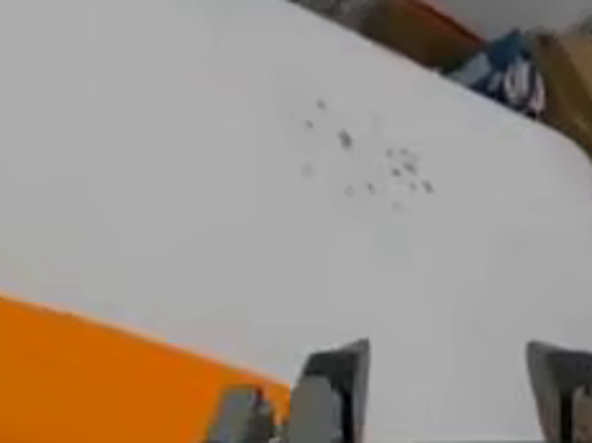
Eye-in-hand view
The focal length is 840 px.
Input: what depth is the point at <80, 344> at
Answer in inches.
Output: Approximately 13.3 inches.
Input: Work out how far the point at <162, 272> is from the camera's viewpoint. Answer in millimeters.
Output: Maybe 389 millimeters.
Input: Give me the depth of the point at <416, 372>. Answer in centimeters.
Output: It's roughly 44.2 centimeters from the lens.
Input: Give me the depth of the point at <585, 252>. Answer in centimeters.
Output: It's about 65.9 centimeters away.
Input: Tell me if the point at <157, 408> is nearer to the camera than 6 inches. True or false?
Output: false
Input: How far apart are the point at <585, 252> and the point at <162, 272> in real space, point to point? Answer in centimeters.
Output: My estimate is 39.8 centimeters.
